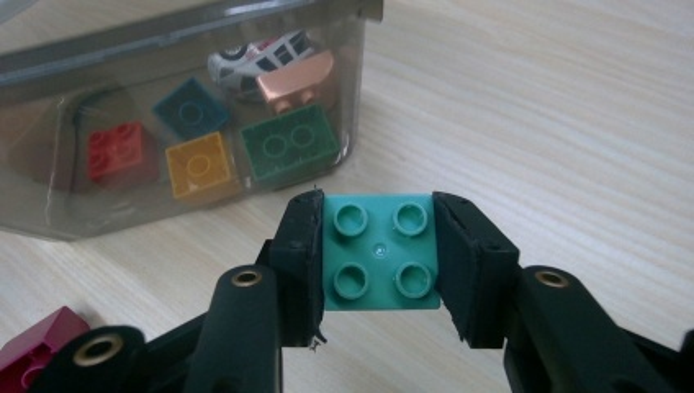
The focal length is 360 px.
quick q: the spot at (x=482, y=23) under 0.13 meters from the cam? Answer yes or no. No
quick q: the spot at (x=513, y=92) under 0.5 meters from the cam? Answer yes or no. Yes
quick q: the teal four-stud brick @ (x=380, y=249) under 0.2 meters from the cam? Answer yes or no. Yes
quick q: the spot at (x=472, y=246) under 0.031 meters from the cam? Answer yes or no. No
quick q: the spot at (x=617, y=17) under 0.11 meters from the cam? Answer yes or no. No
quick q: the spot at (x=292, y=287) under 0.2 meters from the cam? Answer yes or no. Yes
